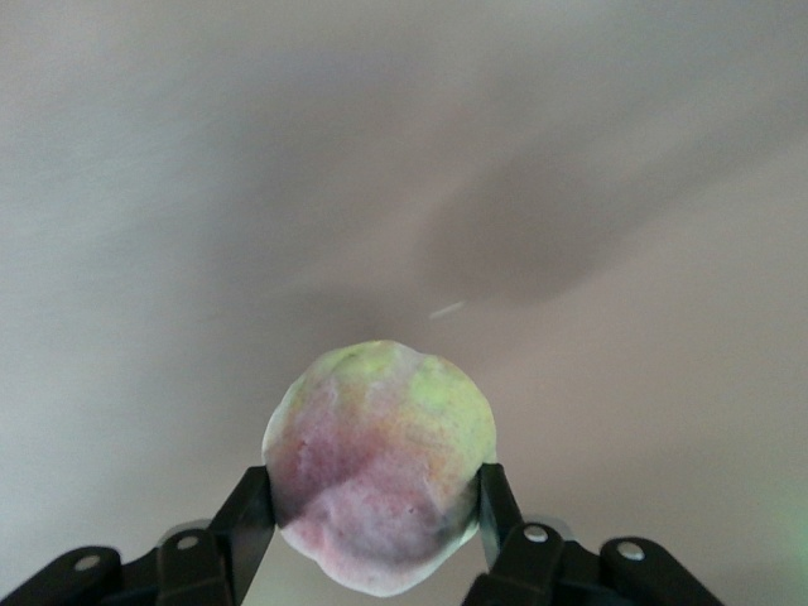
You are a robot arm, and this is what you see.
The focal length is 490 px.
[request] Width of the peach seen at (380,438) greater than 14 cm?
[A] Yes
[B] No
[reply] [B]
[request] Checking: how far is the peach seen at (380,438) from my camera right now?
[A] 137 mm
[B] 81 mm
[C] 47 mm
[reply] [A]
